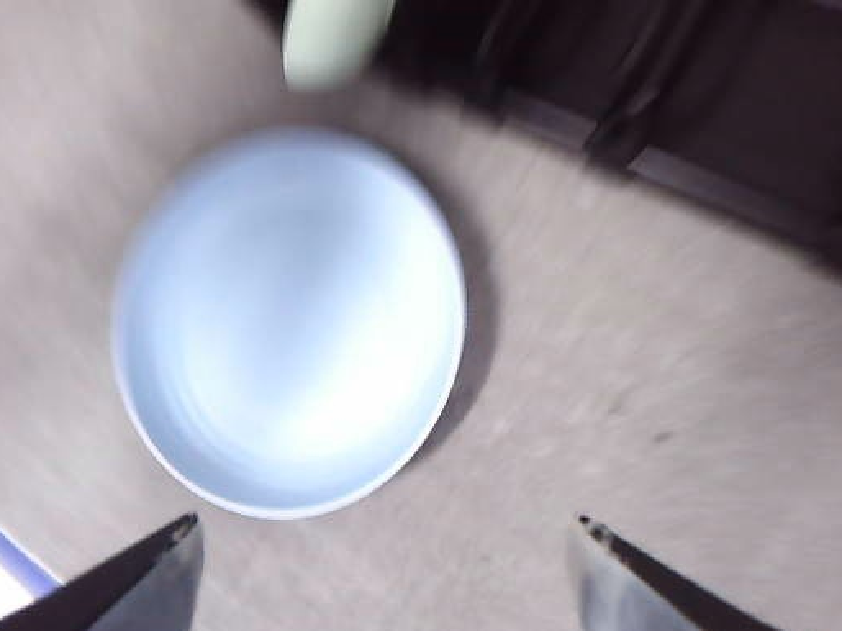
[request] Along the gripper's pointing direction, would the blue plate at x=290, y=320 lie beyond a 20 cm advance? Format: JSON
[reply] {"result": true}
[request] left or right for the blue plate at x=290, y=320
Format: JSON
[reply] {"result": "left"}
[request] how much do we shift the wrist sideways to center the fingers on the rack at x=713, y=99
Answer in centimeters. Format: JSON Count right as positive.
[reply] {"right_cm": 14.5}
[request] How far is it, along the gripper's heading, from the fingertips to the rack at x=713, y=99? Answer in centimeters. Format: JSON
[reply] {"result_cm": 26.4}
